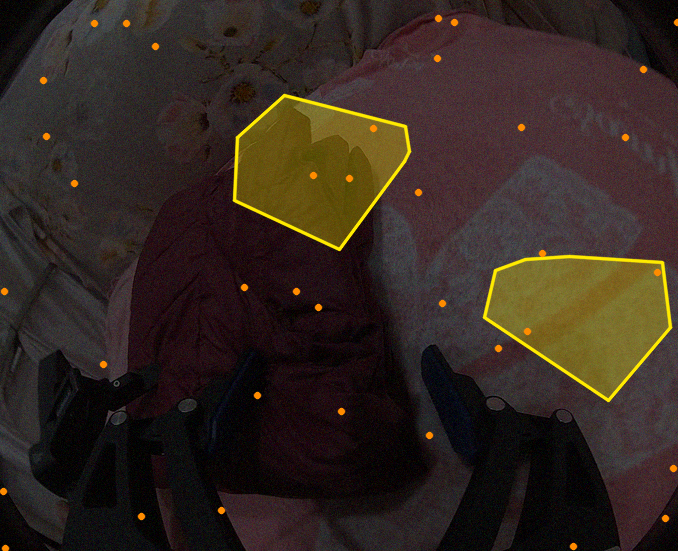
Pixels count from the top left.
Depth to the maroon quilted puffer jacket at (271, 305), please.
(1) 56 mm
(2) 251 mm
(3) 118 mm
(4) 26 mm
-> 3
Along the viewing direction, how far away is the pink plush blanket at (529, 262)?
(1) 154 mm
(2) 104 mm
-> 2
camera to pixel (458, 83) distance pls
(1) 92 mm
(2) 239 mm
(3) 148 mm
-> 2
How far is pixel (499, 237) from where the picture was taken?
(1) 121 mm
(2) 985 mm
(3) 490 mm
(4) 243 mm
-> 1
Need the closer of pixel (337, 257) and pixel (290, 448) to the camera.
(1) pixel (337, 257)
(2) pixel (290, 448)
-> 2
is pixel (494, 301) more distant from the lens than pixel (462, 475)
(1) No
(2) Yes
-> 2
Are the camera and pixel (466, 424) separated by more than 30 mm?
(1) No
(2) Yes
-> 2
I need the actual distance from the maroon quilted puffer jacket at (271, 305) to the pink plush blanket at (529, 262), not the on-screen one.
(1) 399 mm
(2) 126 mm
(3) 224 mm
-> 2
